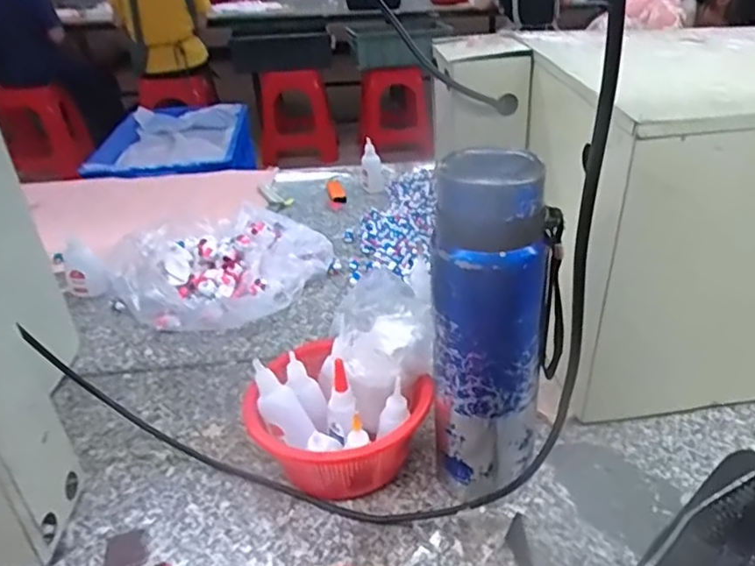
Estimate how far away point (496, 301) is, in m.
0.41
